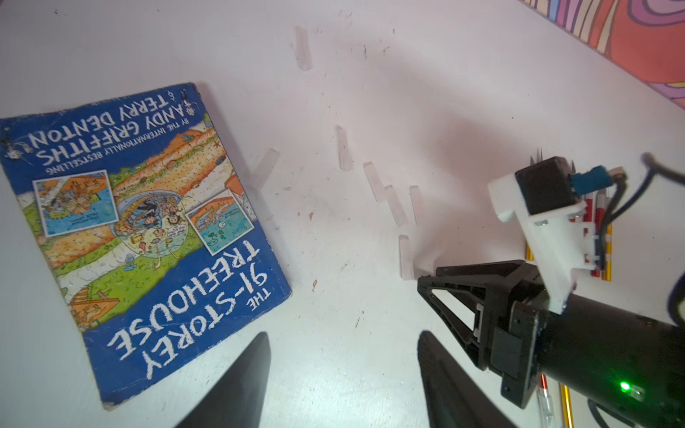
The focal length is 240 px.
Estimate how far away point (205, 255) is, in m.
0.189
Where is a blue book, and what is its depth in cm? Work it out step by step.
Position in the image: (148, 234)
Edges: (93, 103), (199, 354)
Span in pixels = √((199 - 93)² + (354 - 103)²) = 272 px
Physical span ≈ 19.3 cm
Distance from the camera = focal length · physical span / span in pixels = 240 · 19.3 / 272 = 17.0 cm
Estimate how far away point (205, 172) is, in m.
0.199
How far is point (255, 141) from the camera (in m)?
0.239
